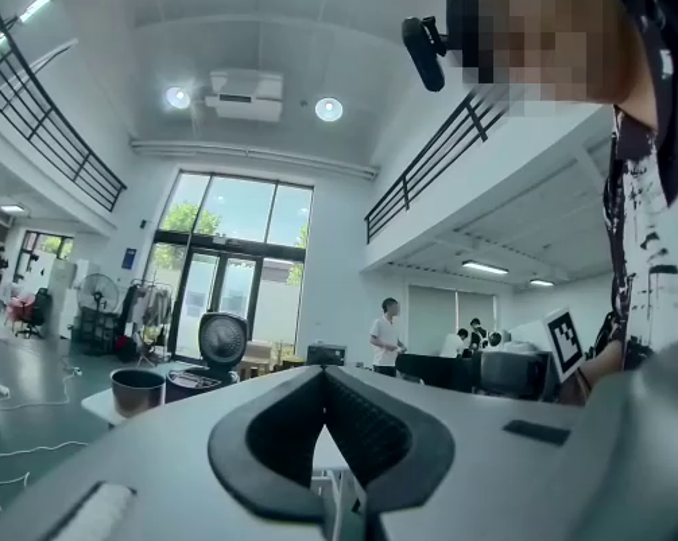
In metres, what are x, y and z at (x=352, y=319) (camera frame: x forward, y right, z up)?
(4.097, 0.281, -1.000)

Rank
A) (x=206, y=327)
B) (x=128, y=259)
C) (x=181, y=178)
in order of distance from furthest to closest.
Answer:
(x=181, y=178)
(x=128, y=259)
(x=206, y=327)

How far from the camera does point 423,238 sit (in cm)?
260.5

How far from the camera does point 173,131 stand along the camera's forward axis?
11.699ft

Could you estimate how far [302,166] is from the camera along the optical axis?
449.2 centimetres

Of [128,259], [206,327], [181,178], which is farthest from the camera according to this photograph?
[181,178]

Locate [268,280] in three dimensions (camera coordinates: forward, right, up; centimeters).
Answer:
(407.7, -145.4, -21.5)

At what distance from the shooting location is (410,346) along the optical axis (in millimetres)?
4303

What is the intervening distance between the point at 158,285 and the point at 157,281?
49.7 centimetres

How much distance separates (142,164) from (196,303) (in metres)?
3.935

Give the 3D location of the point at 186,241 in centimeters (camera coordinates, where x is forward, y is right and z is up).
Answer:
(369.9, -328.9, 62.6)

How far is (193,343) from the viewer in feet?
11.074

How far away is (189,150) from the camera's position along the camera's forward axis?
3.577m

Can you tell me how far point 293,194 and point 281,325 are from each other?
306.2 cm

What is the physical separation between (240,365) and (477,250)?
4.071m

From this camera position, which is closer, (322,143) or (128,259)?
(128,259)

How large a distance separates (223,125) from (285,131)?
1607 mm

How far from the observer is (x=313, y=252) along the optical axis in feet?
13.818

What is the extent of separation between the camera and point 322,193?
456.3 centimetres

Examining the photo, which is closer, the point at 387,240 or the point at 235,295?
the point at 387,240

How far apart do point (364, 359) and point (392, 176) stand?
367.4cm

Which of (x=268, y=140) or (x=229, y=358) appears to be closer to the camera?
(x=229, y=358)

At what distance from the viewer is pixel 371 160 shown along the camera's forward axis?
447.5 cm
